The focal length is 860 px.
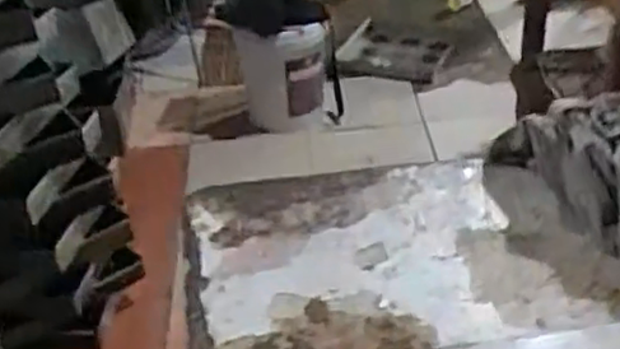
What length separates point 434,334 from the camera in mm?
805

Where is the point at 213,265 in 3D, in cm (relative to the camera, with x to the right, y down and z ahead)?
(-10.1, 9.6, 89.7)

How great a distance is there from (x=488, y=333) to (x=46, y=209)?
4.596 ft

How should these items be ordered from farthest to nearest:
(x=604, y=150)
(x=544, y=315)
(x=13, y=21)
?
(x=13, y=21) → (x=604, y=150) → (x=544, y=315)

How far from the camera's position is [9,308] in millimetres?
2041

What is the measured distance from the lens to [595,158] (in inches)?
35.85

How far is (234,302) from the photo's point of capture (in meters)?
0.843

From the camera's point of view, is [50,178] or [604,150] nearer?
[604,150]

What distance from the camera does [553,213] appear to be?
94.1cm

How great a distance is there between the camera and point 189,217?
3.090 feet

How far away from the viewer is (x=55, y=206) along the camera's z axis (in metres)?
1.986

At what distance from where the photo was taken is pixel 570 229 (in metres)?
0.908

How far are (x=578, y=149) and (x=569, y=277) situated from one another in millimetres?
149

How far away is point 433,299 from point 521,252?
0.125 meters

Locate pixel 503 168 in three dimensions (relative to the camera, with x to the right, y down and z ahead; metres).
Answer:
(0.229, -0.007, 1.005)

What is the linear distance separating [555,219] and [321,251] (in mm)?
259

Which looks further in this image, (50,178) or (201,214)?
(50,178)

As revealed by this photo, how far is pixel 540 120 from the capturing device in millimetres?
968

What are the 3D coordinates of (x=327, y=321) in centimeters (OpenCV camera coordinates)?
(1.7, 14.3, 82.7)

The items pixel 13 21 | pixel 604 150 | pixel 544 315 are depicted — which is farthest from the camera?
pixel 13 21

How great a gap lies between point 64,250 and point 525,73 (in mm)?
1505

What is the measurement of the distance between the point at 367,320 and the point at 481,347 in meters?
0.112
